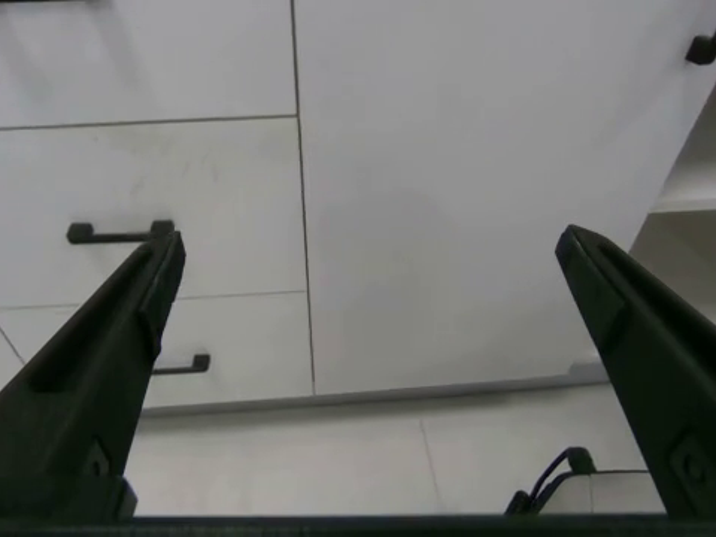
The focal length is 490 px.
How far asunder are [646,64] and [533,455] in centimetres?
57.3

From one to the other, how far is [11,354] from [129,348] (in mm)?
637

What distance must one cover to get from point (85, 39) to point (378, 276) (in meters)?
0.368

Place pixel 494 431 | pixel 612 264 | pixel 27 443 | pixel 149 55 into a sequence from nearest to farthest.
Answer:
1. pixel 27 443
2. pixel 612 264
3. pixel 149 55
4. pixel 494 431

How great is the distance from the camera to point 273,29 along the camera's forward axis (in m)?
0.398

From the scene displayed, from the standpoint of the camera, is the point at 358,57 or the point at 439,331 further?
the point at 439,331

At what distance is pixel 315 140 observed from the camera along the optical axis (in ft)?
1.527

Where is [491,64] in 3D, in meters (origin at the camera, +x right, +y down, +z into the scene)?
(0.117, -0.180, 0.442)

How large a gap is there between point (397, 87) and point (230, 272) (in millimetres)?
269

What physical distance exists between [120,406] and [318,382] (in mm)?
630

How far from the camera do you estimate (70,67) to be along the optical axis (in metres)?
0.396

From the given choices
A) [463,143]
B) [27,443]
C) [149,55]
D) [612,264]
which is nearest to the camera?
[27,443]

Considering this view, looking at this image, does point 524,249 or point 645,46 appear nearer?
point 645,46

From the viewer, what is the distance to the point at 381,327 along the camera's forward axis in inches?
25.34

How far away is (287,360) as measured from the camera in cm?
66.2

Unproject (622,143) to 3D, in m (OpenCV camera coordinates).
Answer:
(0.270, -0.127, 0.514)

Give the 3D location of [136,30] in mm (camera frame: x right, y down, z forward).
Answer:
(-177, -189, 385)

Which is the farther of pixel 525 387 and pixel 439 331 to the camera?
pixel 525 387

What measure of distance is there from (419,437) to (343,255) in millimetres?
385

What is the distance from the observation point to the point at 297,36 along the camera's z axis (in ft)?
1.325

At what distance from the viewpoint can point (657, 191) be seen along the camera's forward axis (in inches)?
22.05

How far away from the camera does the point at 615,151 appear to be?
20.39 inches

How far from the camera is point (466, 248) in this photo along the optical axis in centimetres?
57.6
